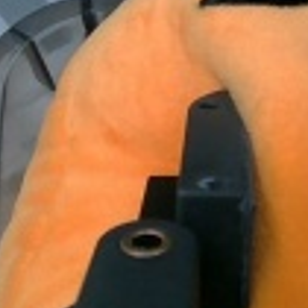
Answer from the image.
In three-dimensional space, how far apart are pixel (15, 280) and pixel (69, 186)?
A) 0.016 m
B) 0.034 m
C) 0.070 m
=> A)
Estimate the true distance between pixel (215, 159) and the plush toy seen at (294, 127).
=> 0.015 m
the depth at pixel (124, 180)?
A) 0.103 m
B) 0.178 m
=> A)
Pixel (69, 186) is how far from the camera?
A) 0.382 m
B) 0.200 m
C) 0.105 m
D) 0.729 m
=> C)
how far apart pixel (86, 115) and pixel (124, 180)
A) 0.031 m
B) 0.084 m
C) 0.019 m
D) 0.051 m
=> C)
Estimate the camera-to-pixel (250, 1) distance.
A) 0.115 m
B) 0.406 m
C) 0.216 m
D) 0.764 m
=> A)
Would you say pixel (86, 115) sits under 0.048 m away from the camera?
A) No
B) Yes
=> A)
